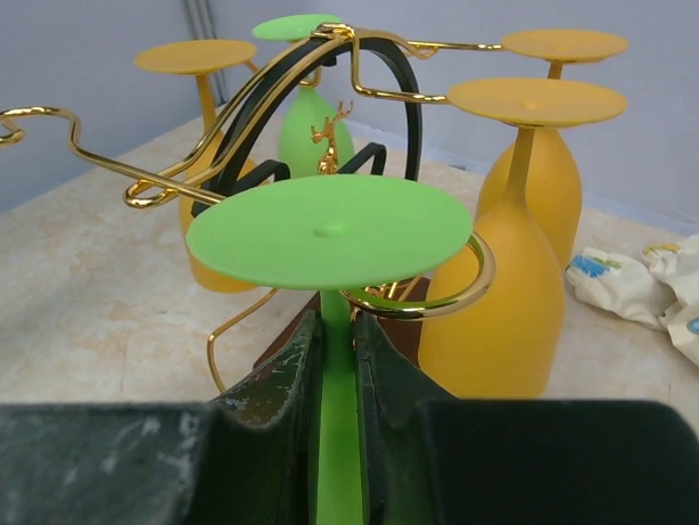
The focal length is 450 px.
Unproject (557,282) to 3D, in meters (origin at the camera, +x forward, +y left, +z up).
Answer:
(0.255, -0.120, -0.012)

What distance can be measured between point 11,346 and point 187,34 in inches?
25.58

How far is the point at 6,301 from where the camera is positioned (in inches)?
20.21

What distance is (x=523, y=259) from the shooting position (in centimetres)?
23.8

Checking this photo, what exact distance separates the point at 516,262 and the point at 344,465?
0.15 metres

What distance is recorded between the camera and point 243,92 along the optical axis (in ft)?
0.67

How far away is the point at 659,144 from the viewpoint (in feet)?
1.70

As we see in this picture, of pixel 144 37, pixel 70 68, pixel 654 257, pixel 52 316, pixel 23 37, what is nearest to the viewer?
pixel 654 257

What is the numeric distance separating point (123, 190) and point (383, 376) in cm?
69.2

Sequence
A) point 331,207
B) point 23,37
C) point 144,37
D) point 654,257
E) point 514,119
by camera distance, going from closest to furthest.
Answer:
1. point 331,207
2. point 514,119
3. point 654,257
4. point 23,37
5. point 144,37

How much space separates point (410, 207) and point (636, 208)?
0.56 m

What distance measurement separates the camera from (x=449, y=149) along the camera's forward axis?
696 mm

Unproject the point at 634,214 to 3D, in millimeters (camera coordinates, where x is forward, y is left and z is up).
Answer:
(566, -368, 62)

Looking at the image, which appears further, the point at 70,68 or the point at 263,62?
the point at 263,62

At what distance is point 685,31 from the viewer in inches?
17.66

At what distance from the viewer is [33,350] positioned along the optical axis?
458mm

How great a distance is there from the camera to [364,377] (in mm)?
95

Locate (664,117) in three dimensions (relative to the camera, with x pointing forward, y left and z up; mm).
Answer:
(500, -360, 165)

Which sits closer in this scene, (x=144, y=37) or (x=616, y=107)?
(x=616, y=107)

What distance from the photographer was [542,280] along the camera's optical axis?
243mm

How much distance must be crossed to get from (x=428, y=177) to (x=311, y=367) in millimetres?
585

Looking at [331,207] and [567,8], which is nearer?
[331,207]

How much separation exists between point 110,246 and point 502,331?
1.693 feet
